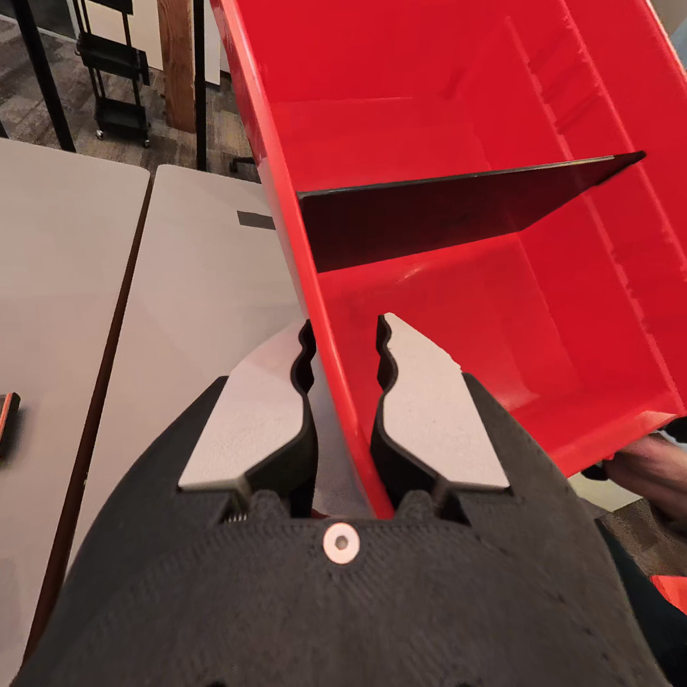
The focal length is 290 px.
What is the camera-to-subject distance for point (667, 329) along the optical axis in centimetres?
16.9

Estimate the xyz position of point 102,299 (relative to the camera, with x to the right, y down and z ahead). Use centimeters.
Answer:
(-29.6, -5.4, 35.3)

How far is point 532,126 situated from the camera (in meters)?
0.199

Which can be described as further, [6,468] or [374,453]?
[6,468]

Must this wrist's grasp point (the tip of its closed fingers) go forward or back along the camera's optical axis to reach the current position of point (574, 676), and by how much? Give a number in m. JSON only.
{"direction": "back", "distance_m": 0.106}

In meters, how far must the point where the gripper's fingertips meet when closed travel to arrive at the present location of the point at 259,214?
0.526

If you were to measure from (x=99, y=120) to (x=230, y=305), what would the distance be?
2.243m

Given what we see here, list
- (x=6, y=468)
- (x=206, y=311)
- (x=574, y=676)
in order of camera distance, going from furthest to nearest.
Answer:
(x=206, y=311)
(x=6, y=468)
(x=574, y=676)

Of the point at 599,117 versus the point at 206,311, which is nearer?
the point at 599,117

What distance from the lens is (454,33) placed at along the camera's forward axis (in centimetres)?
19.9

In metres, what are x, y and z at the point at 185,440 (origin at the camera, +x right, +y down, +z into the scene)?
(-0.039, 0.024, 0.071)

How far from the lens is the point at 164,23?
5.896 ft

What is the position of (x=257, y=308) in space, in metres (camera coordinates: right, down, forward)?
(-0.124, -0.051, 0.418)

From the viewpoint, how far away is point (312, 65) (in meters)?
0.187

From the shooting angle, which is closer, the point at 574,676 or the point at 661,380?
the point at 574,676

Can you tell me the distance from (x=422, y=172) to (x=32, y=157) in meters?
0.647

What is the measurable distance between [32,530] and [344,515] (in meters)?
0.246

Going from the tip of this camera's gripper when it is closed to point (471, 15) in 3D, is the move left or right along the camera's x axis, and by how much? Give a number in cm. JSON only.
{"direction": "right", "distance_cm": 8.5}

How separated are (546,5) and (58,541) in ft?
1.637

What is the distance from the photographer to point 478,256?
0.214 m

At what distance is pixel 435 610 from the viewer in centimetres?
4.2

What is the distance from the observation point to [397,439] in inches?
2.79

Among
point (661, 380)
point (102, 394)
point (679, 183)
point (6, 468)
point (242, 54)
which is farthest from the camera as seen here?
point (102, 394)

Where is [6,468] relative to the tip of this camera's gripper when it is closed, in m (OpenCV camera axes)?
(-0.274, 0.112, 0.091)

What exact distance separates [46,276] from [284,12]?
390mm

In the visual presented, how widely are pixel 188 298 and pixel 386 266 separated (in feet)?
1.008

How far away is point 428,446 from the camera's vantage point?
0.070m
